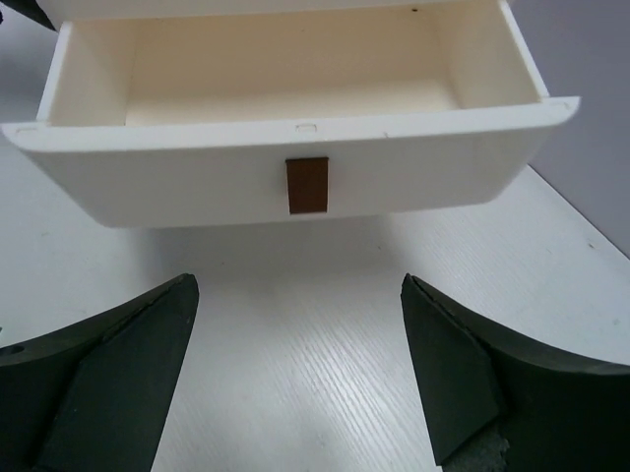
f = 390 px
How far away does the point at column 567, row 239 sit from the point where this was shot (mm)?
Maybe 407 mm.
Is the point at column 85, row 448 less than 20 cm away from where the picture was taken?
Yes.
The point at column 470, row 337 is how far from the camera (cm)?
8.8 cm.
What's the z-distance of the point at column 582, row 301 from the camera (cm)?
It's roughly 37.7 cm from the lens.
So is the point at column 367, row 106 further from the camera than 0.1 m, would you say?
Yes.
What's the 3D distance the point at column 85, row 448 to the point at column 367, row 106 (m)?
They're about 0.244 m apart.
